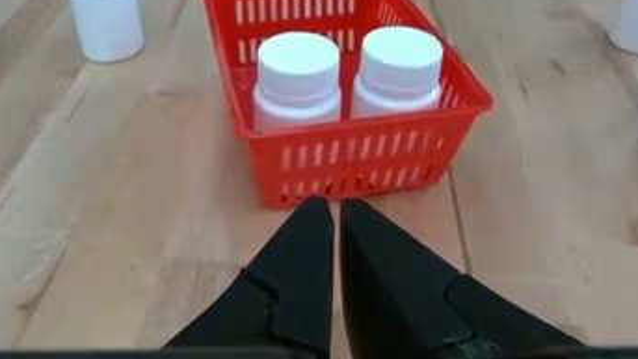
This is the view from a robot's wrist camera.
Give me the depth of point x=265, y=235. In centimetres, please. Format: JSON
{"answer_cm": 27.9}
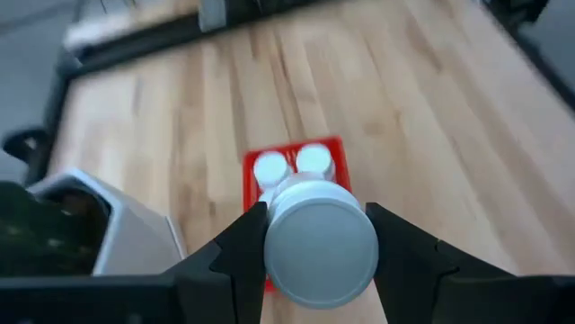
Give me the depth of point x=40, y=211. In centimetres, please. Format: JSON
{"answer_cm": 21.1}
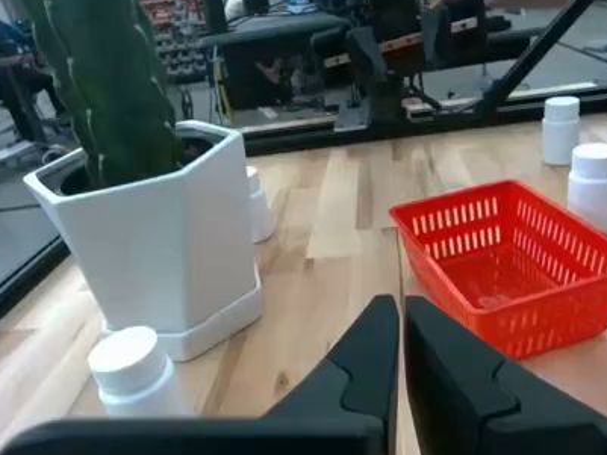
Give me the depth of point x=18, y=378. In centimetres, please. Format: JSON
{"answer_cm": 38.9}
